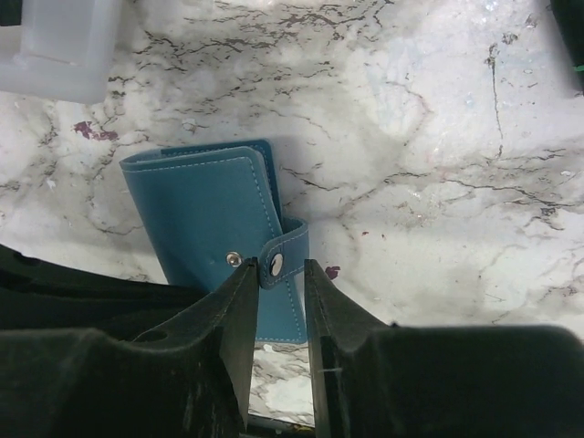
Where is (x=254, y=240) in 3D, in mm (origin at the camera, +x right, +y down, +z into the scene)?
(-18, 8, 158)

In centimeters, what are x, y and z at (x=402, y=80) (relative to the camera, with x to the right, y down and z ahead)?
(4.4, -5.8, 14.6)

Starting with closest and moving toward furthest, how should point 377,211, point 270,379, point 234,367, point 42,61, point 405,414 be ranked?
point 405,414
point 234,367
point 42,61
point 377,211
point 270,379

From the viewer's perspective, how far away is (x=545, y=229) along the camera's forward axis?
161 mm

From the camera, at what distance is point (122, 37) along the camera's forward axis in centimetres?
16.1

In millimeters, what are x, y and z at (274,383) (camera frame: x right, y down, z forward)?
(-14, 113, 248)

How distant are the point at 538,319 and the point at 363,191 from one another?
0.12 m

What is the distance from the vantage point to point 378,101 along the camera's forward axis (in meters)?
0.15

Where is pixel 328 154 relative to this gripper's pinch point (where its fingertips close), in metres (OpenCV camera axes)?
(0.021, -0.050, 0.017)

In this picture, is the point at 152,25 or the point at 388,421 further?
the point at 152,25

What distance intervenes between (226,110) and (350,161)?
2.46 inches

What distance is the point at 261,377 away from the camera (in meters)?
0.25

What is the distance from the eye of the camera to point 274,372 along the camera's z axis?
243 mm

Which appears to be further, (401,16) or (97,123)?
(97,123)

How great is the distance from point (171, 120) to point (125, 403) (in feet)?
0.51

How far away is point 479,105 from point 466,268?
0.08 meters

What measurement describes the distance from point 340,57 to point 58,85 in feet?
0.36

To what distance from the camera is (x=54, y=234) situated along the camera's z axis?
0.23 m

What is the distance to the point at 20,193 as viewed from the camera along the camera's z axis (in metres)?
0.22

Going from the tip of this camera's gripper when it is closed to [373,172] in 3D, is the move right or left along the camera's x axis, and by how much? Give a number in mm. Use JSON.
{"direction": "right", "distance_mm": 42}

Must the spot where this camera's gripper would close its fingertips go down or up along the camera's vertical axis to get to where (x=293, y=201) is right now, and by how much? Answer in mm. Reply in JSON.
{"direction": "up", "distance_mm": 30}

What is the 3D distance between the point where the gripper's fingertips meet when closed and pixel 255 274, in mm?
12

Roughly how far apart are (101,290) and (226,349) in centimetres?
8.7

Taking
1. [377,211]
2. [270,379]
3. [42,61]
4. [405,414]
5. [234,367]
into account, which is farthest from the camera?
[270,379]

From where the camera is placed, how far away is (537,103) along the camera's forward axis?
0.14 meters

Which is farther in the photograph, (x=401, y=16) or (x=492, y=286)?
(x=492, y=286)

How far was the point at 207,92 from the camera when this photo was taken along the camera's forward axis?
164 mm
